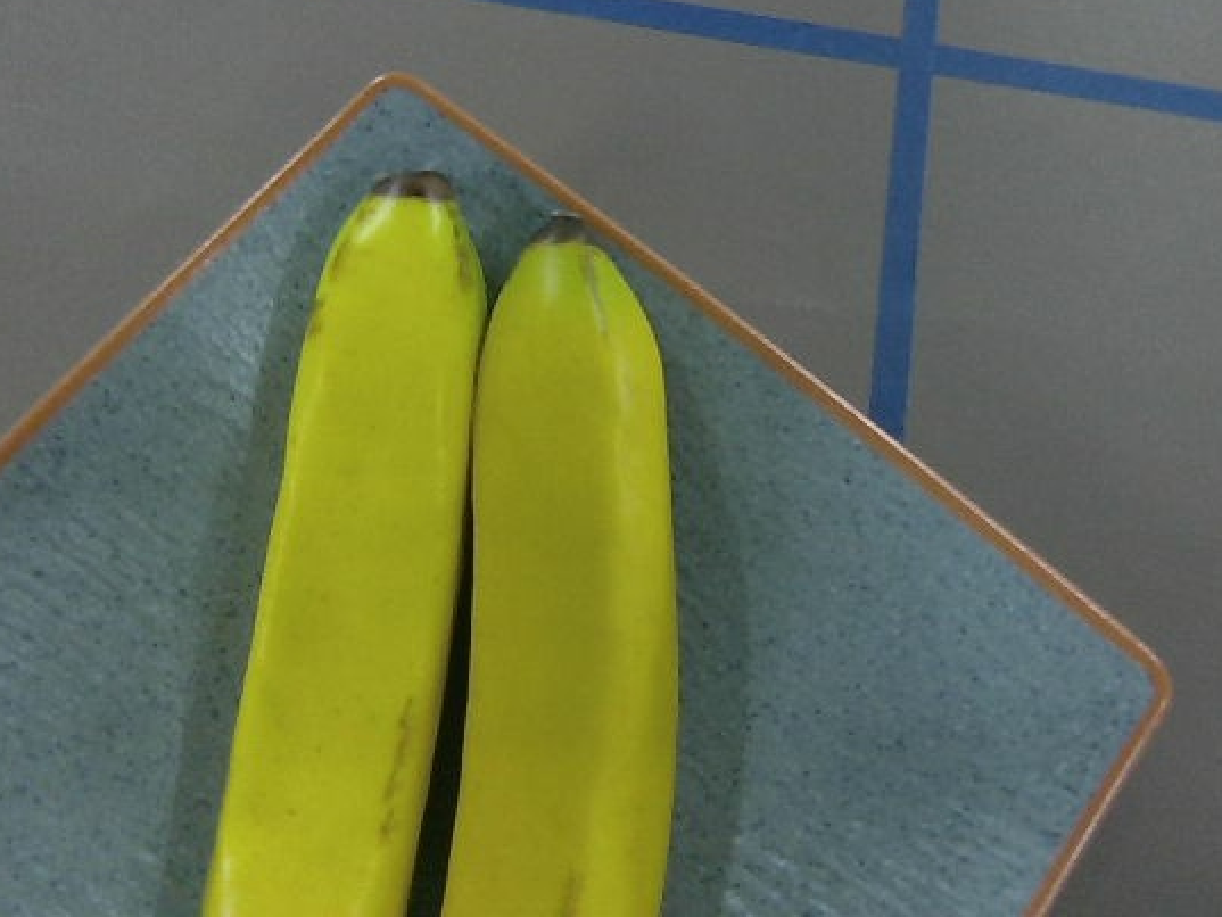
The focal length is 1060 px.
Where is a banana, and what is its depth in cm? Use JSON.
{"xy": [360, 574], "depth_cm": 19.1}
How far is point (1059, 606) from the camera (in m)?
0.211
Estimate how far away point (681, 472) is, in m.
0.225
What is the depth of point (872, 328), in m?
0.292
